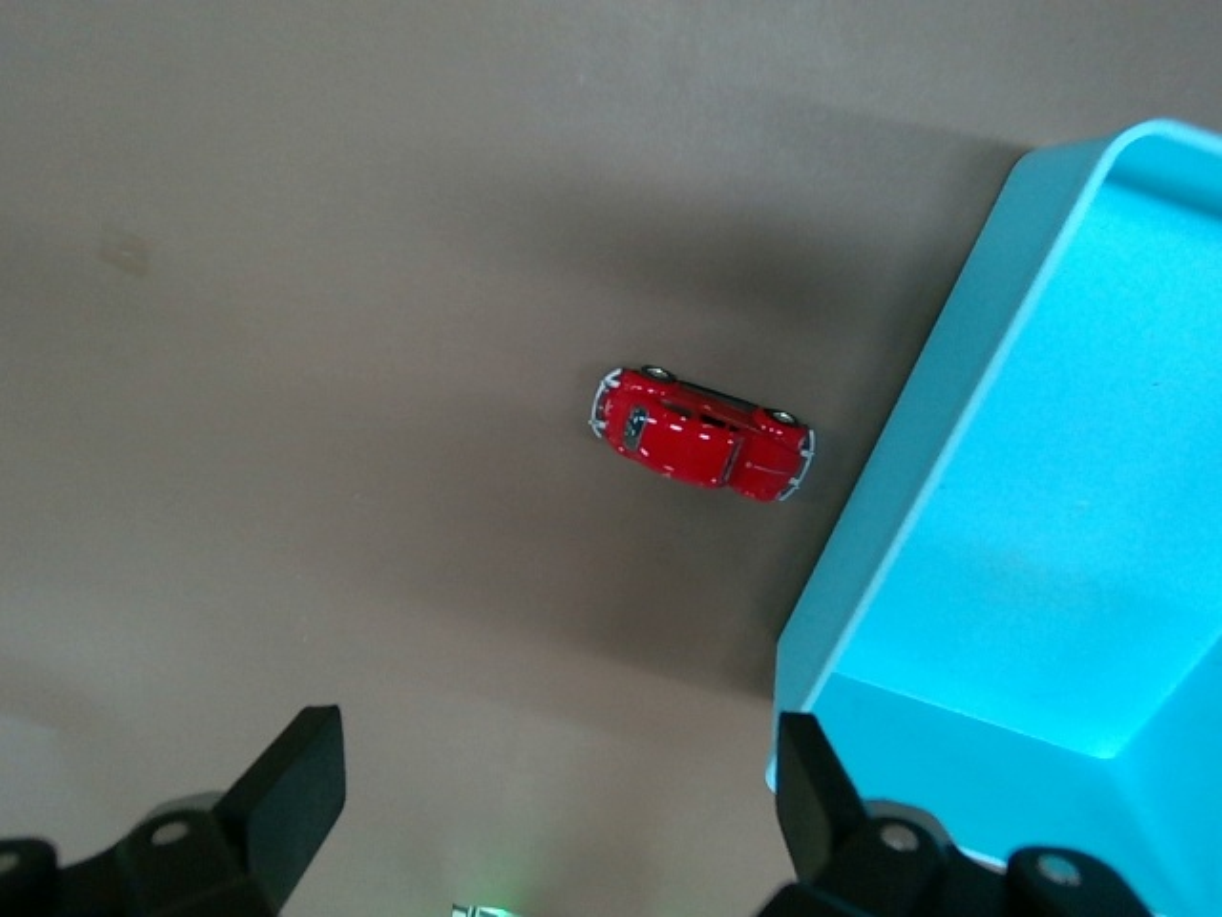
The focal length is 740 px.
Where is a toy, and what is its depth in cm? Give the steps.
Pixel: (694, 434)
Edge pixels: (594, 398), (805, 471)
Size in the image = √((805 - 594)² + (471 - 398)²) = 223 px
Physical size ≈ 11.6 cm
Distance = focal length × physical size / size in the image = 740 × 11.6 / 223 = 38.5 cm
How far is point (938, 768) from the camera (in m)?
0.419
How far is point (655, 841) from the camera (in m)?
0.541
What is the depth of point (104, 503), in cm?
47.5
